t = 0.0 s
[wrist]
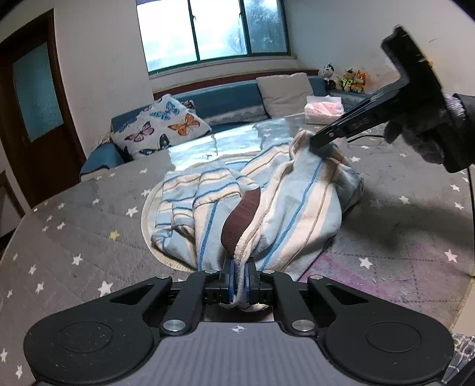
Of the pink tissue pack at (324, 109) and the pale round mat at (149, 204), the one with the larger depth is the pink tissue pack.
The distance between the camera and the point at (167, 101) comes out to 1.53 metres.
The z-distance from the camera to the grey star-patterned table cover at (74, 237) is 0.31 metres.
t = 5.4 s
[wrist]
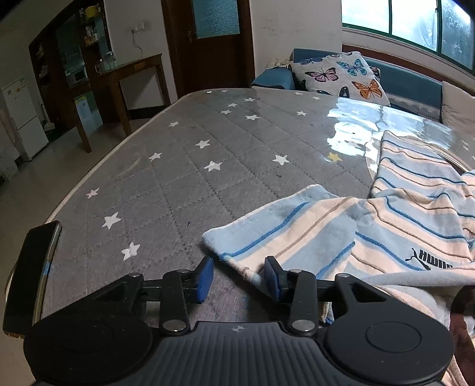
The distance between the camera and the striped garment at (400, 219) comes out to 0.19 metres.
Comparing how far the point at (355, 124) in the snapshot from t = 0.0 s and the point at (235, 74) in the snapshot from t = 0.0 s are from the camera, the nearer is the point at (355, 124) in the snapshot from t = 0.0 s.
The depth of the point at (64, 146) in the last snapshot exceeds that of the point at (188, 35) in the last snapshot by 0.61 metres.
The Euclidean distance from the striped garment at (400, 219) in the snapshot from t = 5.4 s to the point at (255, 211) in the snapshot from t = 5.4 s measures 0.16 metres.
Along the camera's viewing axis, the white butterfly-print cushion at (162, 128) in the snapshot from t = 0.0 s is 1.42 metres out.
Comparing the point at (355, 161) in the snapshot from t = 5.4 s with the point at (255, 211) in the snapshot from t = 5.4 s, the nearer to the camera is the point at (255, 211) in the snapshot from t = 5.4 s.
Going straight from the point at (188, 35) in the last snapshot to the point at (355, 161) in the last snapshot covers 2.42 metres.
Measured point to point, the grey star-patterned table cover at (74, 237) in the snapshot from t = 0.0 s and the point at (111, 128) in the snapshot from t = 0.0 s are 1.70 metres apart.
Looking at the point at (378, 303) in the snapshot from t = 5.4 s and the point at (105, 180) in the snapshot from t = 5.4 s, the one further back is the point at (105, 180) in the snapshot from t = 5.4 s.
